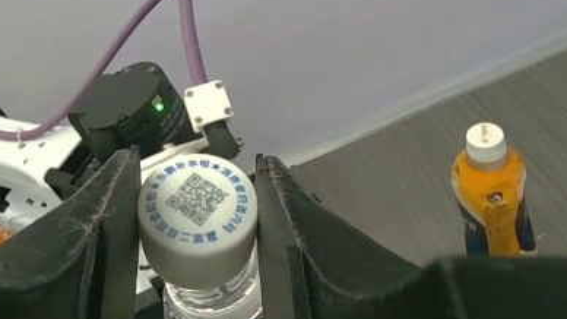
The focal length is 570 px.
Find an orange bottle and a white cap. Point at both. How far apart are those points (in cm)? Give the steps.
Orange bottle: pixel (488, 176), depth ≈ 48.0 cm
White cap: pixel (199, 212), depth ≈ 11.9 cm
Offset in the image plane ≈ 24.0 cm
Depth offset = 48.0 − 11.9 = 36.1 cm
Total distance = √(offset in the image plane² + depth offset²) = √(24.0² + 36.1²) = 43.3 cm
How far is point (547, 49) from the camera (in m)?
0.822
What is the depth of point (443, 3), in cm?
80.4
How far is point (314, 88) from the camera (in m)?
0.859
